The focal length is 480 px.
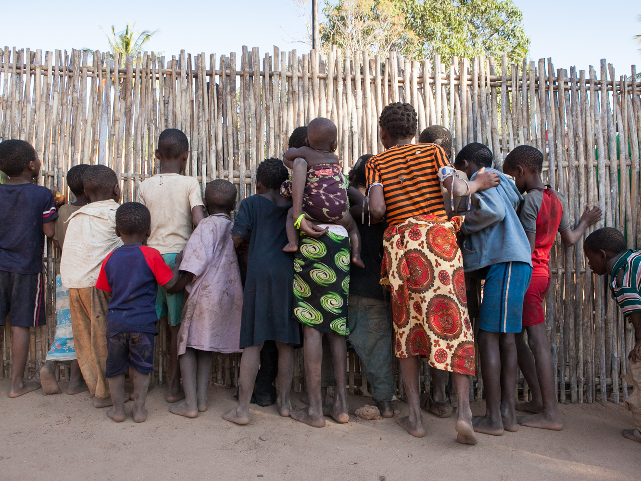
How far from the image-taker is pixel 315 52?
4.30 meters

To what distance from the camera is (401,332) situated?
10.3 ft

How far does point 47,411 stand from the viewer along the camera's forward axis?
3.48 metres

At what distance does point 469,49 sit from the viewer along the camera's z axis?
1671 centimetres

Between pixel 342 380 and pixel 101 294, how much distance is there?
1890mm

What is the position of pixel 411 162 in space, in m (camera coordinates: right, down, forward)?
(0.60, -0.51, 3.13)

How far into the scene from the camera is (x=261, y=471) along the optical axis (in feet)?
8.83

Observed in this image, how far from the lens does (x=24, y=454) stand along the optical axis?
9.38 ft

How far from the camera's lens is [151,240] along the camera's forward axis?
3.80 metres

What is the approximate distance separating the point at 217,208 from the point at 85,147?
1.37m

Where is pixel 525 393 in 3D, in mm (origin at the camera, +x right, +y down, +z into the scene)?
(1738, 1299, 3996)

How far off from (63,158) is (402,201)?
9.91ft

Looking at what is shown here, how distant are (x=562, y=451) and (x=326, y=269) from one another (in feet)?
6.27

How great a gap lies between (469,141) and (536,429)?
2.41 metres

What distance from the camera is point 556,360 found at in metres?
3.98

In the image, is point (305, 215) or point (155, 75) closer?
point (305, 215)

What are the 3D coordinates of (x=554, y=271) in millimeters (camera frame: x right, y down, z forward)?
(2021, 263, 4060)

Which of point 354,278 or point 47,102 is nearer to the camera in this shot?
point 354,278

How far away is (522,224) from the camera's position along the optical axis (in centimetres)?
350

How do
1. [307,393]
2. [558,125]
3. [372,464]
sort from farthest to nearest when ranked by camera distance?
[558,125] > [307,393] > [372,464]

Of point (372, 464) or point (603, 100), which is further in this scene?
point (603, 100)

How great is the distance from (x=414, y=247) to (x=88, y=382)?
261 centimetres

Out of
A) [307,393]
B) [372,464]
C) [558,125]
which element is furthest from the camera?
[558,125]
